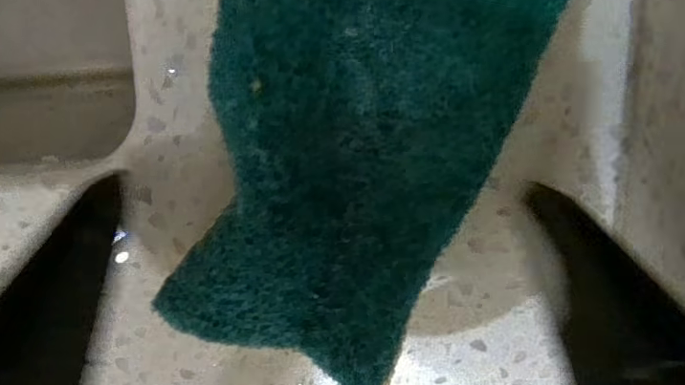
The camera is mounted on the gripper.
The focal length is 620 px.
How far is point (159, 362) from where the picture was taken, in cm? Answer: around 13.3 cm
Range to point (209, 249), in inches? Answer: around 4.3 in
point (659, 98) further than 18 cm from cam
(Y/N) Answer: N
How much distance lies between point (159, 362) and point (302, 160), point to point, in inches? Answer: around 2.4 in
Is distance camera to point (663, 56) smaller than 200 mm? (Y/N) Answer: Y
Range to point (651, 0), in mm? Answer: around 122 mm
